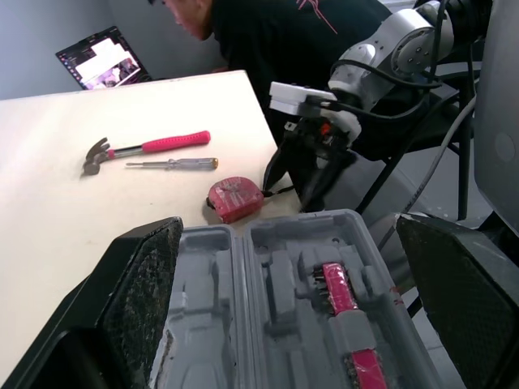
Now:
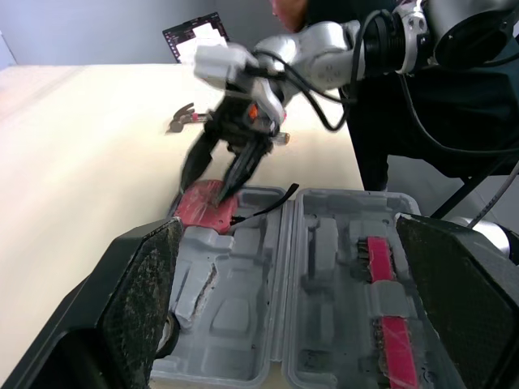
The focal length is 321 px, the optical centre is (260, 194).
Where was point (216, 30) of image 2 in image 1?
[119, 45]
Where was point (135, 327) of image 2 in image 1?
on the gripper
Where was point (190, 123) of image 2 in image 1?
[108, 162]
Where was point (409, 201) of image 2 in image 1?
[355, 216]
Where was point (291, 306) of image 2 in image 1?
[261, 362]
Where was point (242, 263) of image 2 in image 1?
[199, 320]
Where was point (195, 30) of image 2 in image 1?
[93, 48]
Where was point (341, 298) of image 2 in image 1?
[309, 339]
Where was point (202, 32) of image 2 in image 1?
[102, 48]
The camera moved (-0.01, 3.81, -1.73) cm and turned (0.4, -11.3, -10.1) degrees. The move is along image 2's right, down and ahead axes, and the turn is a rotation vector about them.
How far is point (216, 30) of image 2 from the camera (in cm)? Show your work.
Match in image 1: (119, 45)
Lens distortion: small
Without the rotation = (119, 45) rotated by (-0.4, 11.3, 10.1) degrees = (215, 40)
Shift in y = 40 - 30 = 10 px
Pixels from centre = 40 - 194 = -154 px
Depth = (focal length * move down - pixels from centre * move ahead) / shift = (321 * 3.81 - (-154) * (-1.73)) / 10 = (1223.01 - 266.42) / 10 = 956.59 / 10 = 95.7 cm
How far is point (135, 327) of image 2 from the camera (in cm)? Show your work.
Match in image 1: it moves with the camera, so can't triangulate
Depth ≈ 6.6 cm
